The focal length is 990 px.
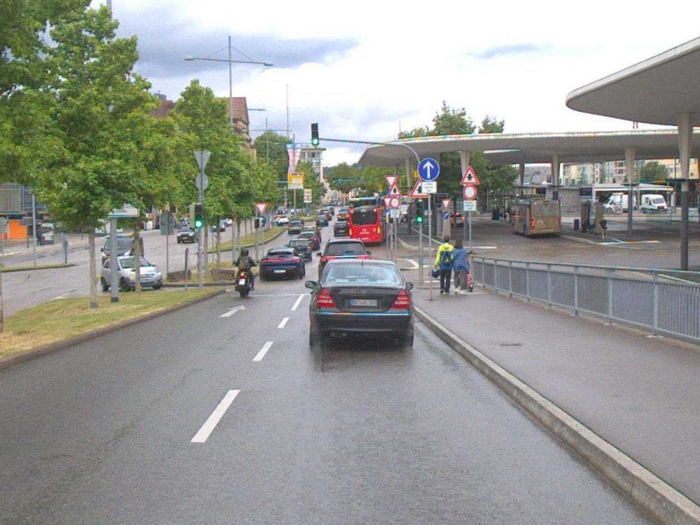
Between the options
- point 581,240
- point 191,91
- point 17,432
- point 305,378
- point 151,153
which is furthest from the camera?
point 581,240

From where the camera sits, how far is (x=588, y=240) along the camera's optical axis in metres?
75.1

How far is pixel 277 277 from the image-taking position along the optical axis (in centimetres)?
4474

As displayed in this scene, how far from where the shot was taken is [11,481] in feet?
21.4

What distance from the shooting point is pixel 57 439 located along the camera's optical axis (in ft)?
26.4

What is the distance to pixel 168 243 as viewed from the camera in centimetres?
4611

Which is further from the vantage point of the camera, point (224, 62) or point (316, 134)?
point (224, 62)

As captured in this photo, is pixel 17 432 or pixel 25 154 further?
pixel 25 154

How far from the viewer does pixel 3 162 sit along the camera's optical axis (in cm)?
1490

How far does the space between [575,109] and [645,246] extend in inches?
856

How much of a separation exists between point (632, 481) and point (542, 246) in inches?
2624

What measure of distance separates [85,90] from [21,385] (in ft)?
50.4

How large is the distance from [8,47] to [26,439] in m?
8.99

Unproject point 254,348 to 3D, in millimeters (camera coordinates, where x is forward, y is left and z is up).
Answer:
(15773, 1523, -1311)

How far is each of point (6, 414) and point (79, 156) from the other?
16.8 meters

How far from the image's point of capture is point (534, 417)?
9376 mm

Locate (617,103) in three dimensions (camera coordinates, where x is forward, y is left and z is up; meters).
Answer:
(40.52, -11.02, 6.25)

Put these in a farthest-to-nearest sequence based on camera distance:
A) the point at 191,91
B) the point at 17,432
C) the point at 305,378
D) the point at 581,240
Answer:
the point at 581,240 > the point at 191,91 > the point at 305,378 > the point at 17,432

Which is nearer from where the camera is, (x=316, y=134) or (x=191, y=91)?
(x=316, y=134)

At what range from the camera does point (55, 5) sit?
15572 millimetres

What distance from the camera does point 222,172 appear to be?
4511 centimetres

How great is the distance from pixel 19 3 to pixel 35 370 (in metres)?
5.26

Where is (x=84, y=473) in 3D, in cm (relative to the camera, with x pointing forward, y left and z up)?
(679, 181, -138)
